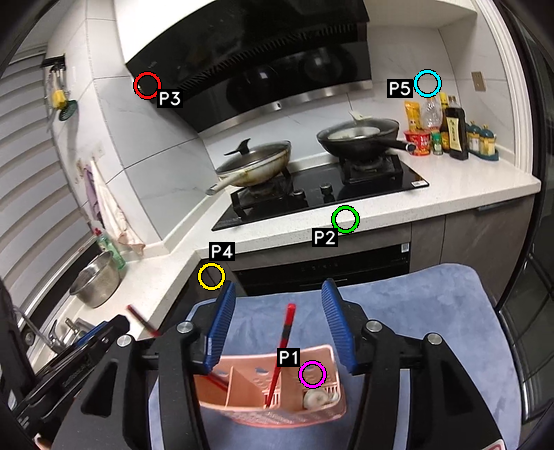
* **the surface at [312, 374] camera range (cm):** 22.5
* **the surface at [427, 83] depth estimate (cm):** 67.7
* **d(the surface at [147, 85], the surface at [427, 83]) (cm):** 128.8
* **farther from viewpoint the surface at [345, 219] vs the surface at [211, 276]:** surface at [211, 276]
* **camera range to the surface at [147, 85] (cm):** 58.9
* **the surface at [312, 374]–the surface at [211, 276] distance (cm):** 60.4
